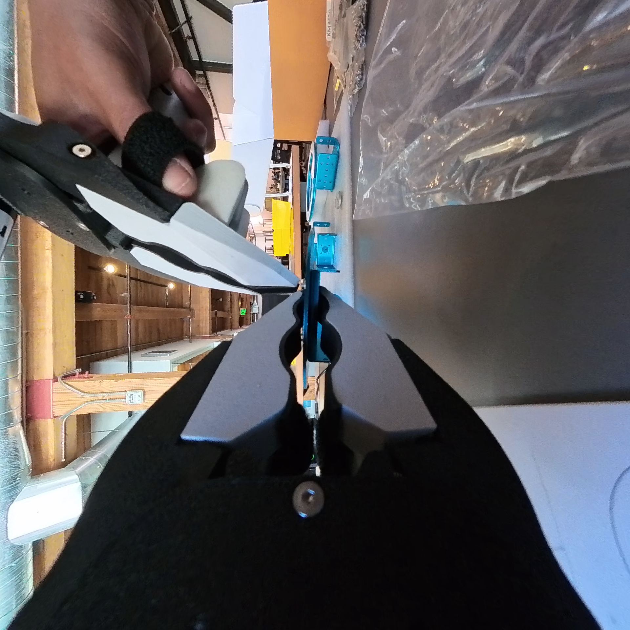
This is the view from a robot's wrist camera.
how far is it the spot at (x=3, y=560) to the spot at (x=34, y=581)
(1) 0.651m (2) 0.150m (3) 0.312m (4) 1.357m
(1) 0.651m
Estimate the distance between the camera and the spot at (x=34, y=581).
(1) 3.304m (2) 7.398m (3) 2.208m (4) 4.944m
(3) 2.208m
Which is closest to the camera between the spot at (x=7, y=393) and the spot at (x=558, y=120)?
(1) the spot at (x=7, y=393) (2) the spot at (x=558, y=120)
(2) the spot at (x=558, y=120)
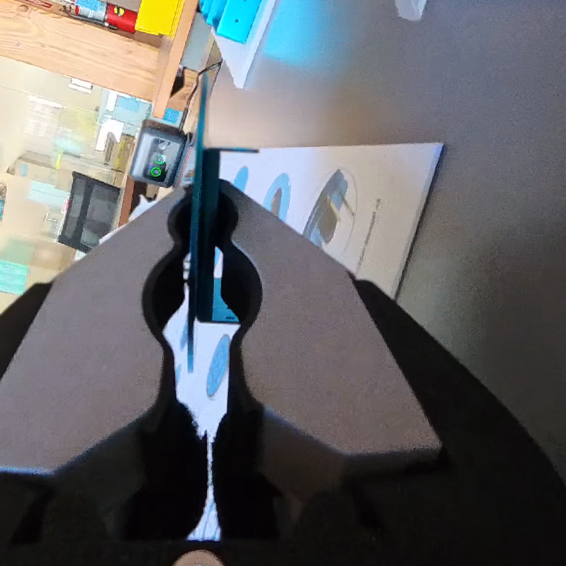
how far is it the spot at (x=187, y=430) to the thin teal-blue metal disc located at (x=206, y=245)
(1) 0.093m (2) 0.199m
(2) 0.199m
Estimate the distance between the camera and the spot at (x=187, y=430).
(1) 0.463m (2) 0.289m (3) 0.181m
(2) 0.289m
Which is closest to the camera between the thin teal-blue metal disc located at (x=206, y=245) and the spot at (x=237, y=369)?
(1) the spot at (x=237, y=369) (2) the thin teal-blue metal disc located at (x=206, y=245)
(1) the spot at (x=237, y=369)
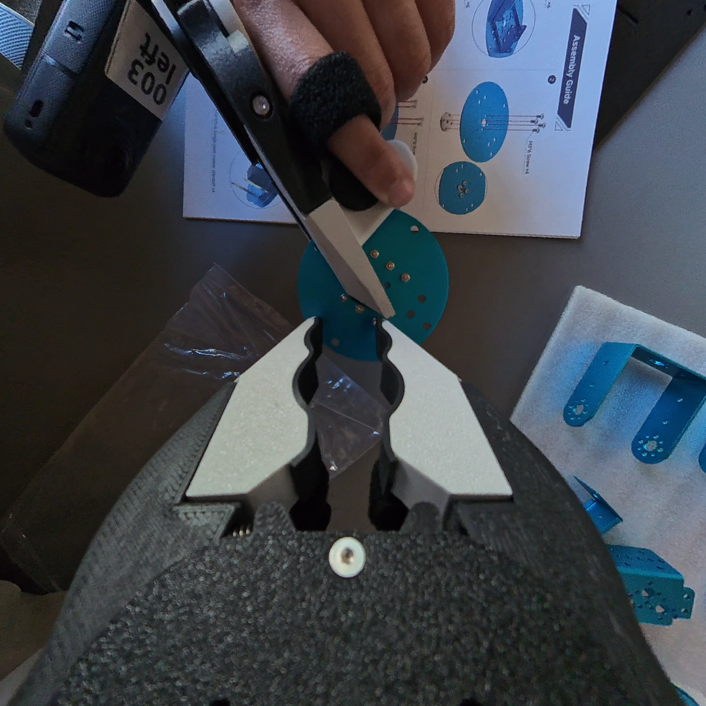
how far is it the grey table located at (x=114, y=267) to the spot at (x=223, y=97)
(1) 0.294m (2) 0.175m (3) 0.832m (4) 0.495m
(2) 0.175m
Estimate the distance between the camera and the grey table located at (x=114, y=267).
(1) 0.126m (2) 0.227m
(2) 0.227m
Which is closest to the camera between the teal round plate located at (x=405, y=275) and the spot at (x=96, y=411)?
(1) the teal round plate located at (x=405, y=275) (2) the spot at (x=96, y=411)
(1) the teal round plate located at (x=405, y=275)
